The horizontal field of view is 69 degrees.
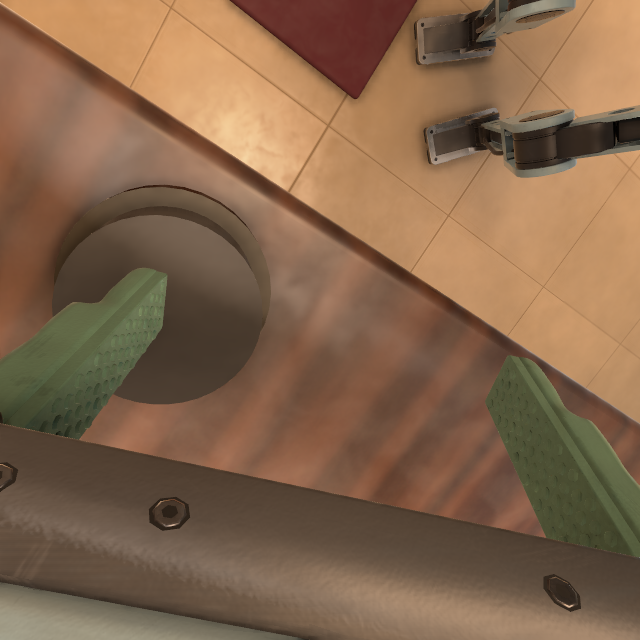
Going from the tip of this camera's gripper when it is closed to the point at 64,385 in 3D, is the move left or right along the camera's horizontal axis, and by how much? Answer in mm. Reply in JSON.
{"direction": "left", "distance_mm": 54}

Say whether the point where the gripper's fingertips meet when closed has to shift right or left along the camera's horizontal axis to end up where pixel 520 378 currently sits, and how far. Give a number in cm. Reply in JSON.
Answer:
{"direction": "right", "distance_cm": 5.6}

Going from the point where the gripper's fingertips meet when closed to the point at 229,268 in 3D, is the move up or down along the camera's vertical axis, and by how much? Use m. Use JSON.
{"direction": "up", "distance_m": 0.030}

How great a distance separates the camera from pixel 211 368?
0.753 ft

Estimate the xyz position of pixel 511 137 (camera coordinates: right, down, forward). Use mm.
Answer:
(355, -339, 866)

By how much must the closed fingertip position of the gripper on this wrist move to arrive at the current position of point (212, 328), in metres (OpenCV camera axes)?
(-0.056, -0.003, 0.070)

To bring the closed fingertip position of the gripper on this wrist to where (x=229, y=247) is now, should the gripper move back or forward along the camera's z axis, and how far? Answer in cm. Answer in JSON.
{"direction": "forward", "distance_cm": 5.9}

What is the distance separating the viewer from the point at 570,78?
1.202m

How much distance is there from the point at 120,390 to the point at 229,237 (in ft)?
0.296

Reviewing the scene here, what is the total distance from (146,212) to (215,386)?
89 mm

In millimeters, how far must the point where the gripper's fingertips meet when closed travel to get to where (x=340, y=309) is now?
143

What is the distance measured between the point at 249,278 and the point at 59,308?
0.274 feet

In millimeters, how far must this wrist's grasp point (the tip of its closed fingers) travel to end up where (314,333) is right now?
144

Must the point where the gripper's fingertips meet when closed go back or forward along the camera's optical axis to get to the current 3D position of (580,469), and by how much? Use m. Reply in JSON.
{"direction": "back", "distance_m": 0.046}

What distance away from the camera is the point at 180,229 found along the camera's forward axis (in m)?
0.204

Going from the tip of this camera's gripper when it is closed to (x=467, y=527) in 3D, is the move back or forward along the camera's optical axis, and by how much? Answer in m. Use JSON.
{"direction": "back", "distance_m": 0.087}

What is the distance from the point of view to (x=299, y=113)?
1081mm

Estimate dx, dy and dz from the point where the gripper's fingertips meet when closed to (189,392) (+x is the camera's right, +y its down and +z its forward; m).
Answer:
(-0.069, 0.029, 0.078)

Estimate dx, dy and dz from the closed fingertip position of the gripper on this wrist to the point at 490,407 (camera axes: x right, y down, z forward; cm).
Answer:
(5.2, 2.2, 0.2)

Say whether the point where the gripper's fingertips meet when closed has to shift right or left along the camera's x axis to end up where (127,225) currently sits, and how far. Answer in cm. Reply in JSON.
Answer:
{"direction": "left", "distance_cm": 8.7}
